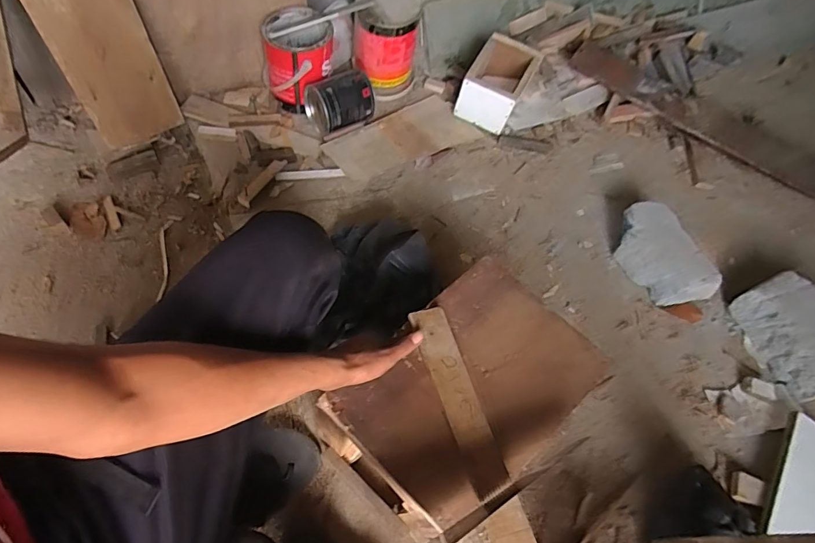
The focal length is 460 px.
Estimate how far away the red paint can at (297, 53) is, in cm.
103.9
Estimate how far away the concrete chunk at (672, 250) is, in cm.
89.1
